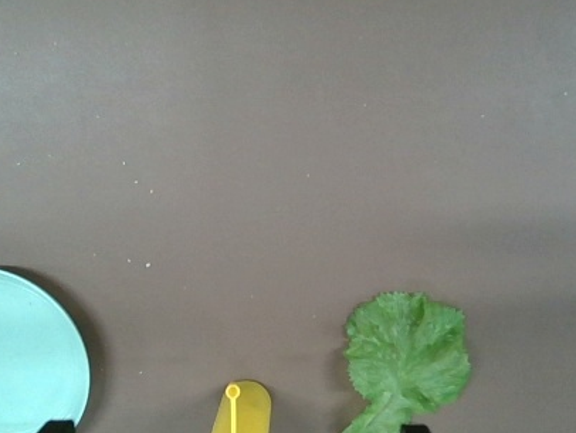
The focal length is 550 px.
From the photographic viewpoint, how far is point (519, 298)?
0.51 m

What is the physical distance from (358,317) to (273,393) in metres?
0.11

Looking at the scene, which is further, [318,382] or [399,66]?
[318,382]

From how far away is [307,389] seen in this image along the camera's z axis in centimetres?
52.1

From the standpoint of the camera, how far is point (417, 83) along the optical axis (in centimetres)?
48.2

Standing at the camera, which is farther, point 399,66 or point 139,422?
point 139,422

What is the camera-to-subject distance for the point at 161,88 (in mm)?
486

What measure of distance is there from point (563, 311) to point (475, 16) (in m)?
0.28

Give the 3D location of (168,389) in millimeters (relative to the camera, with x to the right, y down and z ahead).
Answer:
(-116, 168, 523)

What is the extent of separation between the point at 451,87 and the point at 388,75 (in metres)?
0.06

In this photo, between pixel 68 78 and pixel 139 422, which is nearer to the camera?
pixel 68 78

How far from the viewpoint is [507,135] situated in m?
0.49

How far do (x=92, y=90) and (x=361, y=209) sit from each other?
0.857ft

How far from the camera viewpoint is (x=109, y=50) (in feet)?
1.58

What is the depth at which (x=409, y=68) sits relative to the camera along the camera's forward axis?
48.0cm

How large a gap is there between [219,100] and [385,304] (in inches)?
9.32

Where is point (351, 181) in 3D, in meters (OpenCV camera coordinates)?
(0.056, -0.031, 0.494)

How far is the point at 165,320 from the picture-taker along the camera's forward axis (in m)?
0.51

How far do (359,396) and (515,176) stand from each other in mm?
249

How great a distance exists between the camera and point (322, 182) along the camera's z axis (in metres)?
0.49

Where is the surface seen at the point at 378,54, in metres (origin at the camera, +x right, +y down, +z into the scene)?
(0.077, -0.139, 0.479)
